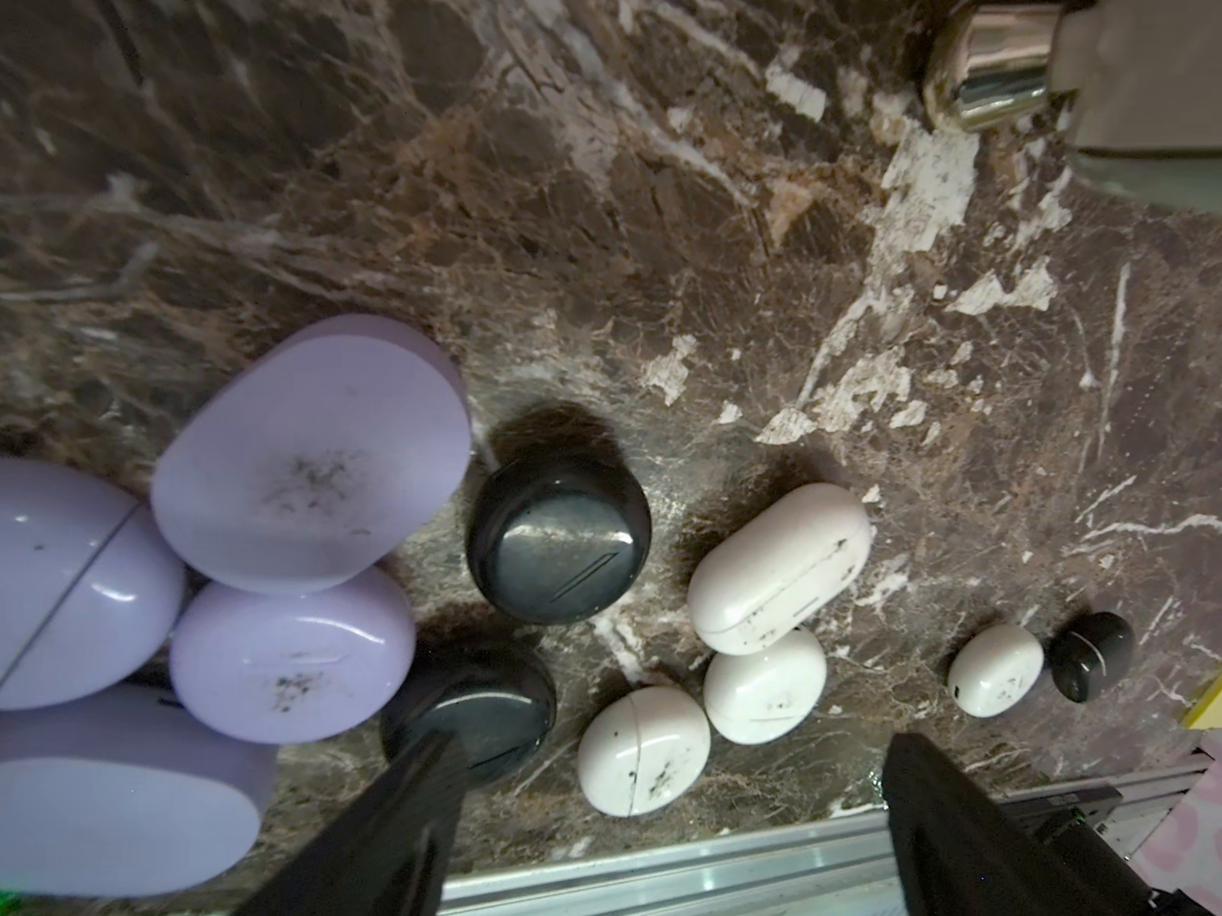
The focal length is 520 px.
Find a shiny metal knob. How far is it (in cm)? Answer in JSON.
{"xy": [992, 50], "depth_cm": 11.8}
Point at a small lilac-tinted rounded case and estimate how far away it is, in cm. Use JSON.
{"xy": [289, 667], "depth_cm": 11.8}
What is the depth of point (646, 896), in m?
0.258
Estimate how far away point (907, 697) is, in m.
0.268
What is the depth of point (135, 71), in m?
0.087
